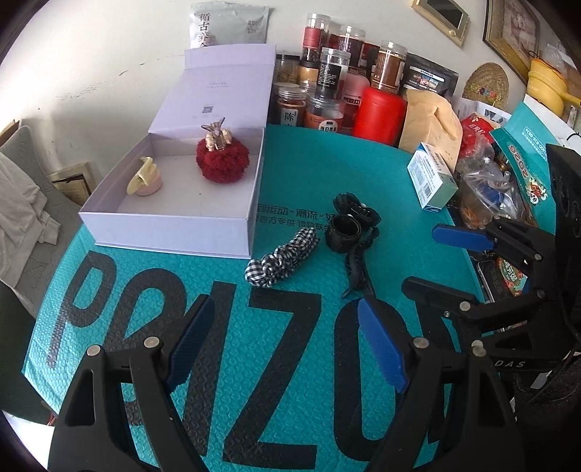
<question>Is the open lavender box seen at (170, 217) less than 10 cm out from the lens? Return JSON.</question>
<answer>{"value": false}</answer>
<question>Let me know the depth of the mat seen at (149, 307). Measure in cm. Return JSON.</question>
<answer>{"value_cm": 19.8}</answer>
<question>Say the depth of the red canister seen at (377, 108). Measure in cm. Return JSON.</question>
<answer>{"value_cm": 39.0}</answer>
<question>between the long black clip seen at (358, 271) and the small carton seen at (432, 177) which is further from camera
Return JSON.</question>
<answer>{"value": "small carton"}</answer>
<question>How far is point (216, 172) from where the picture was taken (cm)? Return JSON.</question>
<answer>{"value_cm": 31.0}</answer>
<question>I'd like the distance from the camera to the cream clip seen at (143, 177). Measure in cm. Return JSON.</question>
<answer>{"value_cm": 27.0}</answer>
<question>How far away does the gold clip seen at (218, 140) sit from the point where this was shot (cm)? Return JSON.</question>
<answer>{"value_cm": 30.4}</answer>
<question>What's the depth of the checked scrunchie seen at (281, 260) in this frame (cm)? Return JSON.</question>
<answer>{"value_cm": 21.7}</answer>
